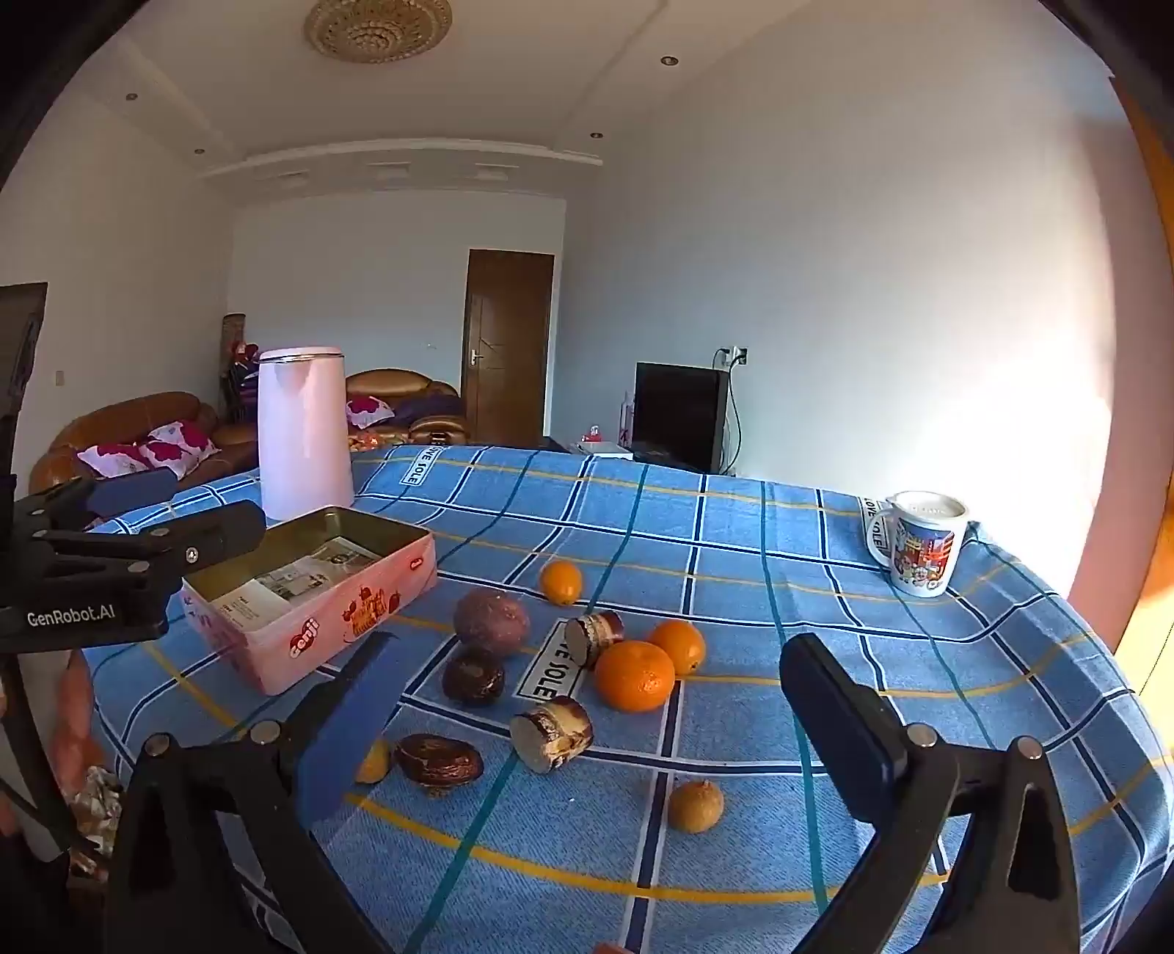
1. To push the dark brown fruit at (475, 674) toward the smaller orange at (679, 637), should I put my hand on the left or right side of the dark brown fruit at (475, 674), as seen from the camera?
Left.
2. To wedge a folded napkin into the gap between the small yellow fruit at (695, 803) and the dark brown fruit at (475, 674), which side of the dark brown fruit at (475, 674) should it go against, from the camera's view: left or right?
Right.
